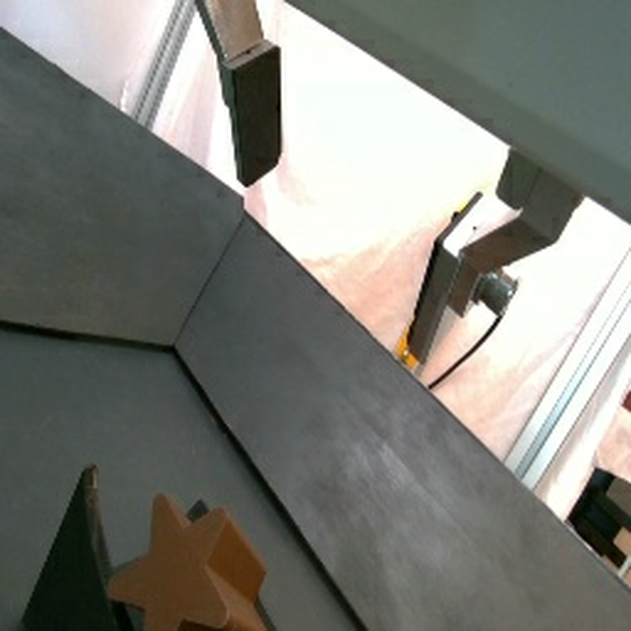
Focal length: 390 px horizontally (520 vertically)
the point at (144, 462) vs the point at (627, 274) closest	the point at (144, 462)
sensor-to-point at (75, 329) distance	38.2 cm
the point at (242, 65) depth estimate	12.9 cm
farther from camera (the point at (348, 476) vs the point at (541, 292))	the point at (541, 292)
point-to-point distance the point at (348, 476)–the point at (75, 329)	29.9 cm
